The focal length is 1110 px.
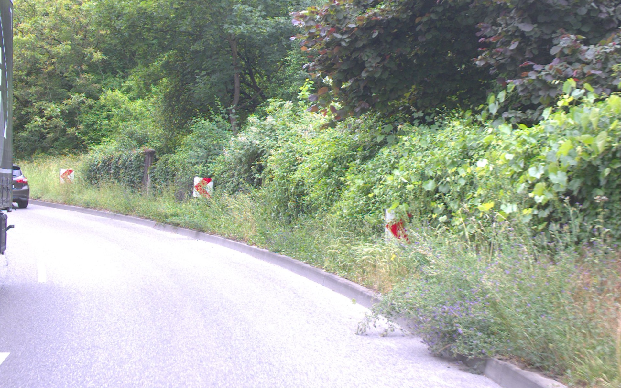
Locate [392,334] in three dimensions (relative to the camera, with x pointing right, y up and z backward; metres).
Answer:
(0.81, -1.39, -10.76)

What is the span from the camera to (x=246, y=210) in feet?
69.0

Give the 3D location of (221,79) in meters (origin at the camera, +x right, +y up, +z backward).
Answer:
(-2.32, 2.95, -29.65)

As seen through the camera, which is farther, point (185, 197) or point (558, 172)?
point (185, 197)

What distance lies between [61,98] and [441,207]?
38348mm

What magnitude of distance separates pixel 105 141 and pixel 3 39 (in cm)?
3435

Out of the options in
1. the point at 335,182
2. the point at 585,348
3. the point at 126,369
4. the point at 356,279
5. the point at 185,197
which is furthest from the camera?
the point at 185,197

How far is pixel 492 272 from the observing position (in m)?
9.39

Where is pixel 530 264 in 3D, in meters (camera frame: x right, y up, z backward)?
(1.71, -0.57, -8.54)

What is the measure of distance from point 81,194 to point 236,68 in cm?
979

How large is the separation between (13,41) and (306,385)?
8.08m

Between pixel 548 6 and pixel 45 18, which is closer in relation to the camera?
pixel 548 6

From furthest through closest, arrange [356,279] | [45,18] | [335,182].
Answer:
[45,18], [335,182], [356,279]

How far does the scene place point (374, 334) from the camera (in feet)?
33.9

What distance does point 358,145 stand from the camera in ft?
60.3

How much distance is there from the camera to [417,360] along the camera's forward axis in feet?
30.3

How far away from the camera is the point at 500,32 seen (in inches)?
529

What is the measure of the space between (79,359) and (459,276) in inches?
128

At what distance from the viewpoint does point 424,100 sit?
1843 cm

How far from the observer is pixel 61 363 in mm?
9140

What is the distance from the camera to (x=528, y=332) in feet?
25.4

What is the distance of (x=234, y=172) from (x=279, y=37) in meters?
4.69

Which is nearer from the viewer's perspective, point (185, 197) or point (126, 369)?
point (126, 369)
